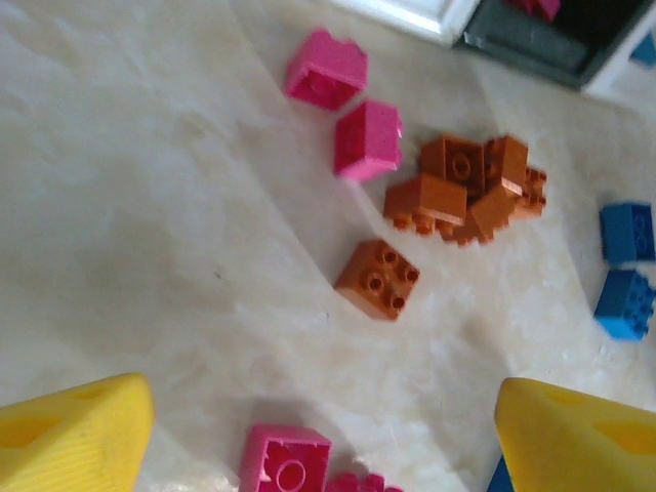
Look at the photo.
Is the loose blue bricks seen at (625, 231)'s center x pixel coordinate less than the lone orange brick seen at (377, 279)'s?
Answer: no
If the camera's view of one object were obstructed by the other after lining them up, which would be getting obstructed, the loose blue bricks seen at (625, 231) or the lone orange brick seen at (377, 279)?
Answer: the loose blue bricks
A crop window is centered on the lone orange brick seen at (377, 279). To re-center it on the loose blue bricks seen at (625, 231), which way should it slide, left or right?
Answer: right
